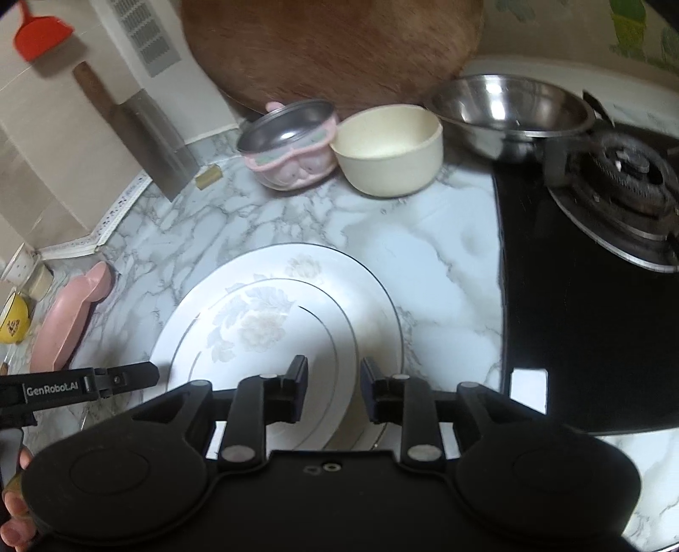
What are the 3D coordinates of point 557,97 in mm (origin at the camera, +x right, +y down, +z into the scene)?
(257, -218, 242)

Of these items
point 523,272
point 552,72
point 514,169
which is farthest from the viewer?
point 552,72

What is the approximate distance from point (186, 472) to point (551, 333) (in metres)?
0.213

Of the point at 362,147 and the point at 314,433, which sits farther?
the point at 362,147

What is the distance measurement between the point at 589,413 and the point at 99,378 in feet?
0.956

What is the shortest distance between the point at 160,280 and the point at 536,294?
1.301ft

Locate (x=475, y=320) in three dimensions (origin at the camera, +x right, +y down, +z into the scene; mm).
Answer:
(101, 23, 207)

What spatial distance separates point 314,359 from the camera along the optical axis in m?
0.212

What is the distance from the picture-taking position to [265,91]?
0.377 meters

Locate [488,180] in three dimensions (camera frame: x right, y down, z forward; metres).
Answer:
(0.158, -0.110, 0.282)

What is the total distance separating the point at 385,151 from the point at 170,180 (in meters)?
0.365

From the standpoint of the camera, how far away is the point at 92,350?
330 mm

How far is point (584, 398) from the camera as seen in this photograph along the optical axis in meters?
0.140

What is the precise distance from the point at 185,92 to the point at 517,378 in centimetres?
56.6

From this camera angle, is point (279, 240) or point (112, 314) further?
point (112, 314)

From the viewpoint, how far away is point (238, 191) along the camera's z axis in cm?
41.5

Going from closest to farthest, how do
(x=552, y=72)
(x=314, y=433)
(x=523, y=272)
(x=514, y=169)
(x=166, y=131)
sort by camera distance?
(x=314, y=433) → (x=523, y=272) → (x=514, y=169) → (x=552, y=72) → (x=166, y=131)

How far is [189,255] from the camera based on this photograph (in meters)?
0.364

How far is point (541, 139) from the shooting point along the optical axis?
0.198 m

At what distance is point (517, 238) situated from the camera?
0.225 meters

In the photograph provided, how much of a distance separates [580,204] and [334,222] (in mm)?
242

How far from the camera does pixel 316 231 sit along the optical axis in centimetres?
31.1

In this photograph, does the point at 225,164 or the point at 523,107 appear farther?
the point at 225,164
